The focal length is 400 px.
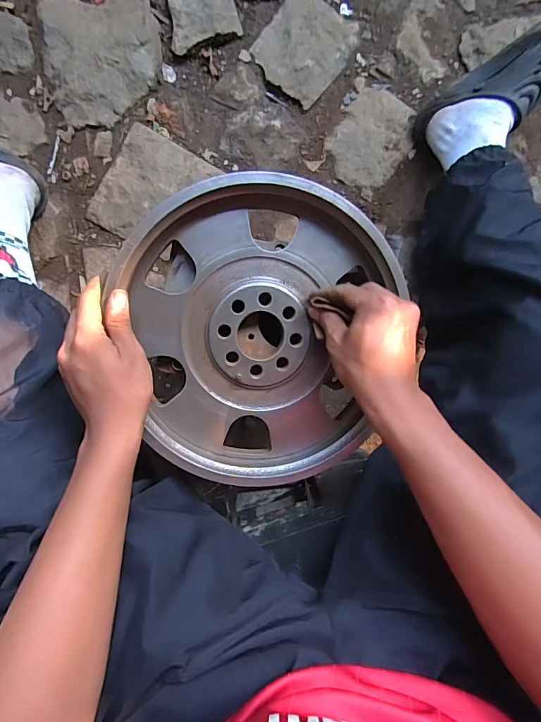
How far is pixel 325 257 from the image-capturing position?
426 millimetres

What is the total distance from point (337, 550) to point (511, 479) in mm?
187

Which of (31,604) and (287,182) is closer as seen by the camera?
(31,604)

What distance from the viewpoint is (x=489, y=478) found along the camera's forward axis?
30.8 centimetres

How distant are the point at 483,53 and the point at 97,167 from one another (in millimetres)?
683

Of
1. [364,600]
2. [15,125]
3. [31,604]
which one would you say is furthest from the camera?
[15,125]

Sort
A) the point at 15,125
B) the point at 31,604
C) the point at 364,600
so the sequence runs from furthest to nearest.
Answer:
the point at 15,125, the point at 364,600, the point at 31,604

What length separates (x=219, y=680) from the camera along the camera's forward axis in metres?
0.34

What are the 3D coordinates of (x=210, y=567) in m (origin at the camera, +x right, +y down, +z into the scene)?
(-0.057, 0.198, 0.383)

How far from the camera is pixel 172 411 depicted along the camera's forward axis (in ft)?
1.41

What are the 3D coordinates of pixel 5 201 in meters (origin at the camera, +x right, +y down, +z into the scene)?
(-0.377, -0.227, 0.571)

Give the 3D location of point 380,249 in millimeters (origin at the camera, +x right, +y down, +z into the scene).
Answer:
(110, -113, 404)

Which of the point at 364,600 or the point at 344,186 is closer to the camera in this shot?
the point at 364,600

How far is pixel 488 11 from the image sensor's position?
0.69 meters

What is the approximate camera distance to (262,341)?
1.478ft

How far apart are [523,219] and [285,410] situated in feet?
1.27

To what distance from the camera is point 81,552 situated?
30.7 cm

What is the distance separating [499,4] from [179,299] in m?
0.79

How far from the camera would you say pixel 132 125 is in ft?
2.16

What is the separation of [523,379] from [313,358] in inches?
8.18

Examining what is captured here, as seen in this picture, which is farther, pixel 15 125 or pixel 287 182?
pixel 15 125

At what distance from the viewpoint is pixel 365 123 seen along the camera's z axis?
690 mm

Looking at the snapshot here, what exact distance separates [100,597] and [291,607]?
0.18m
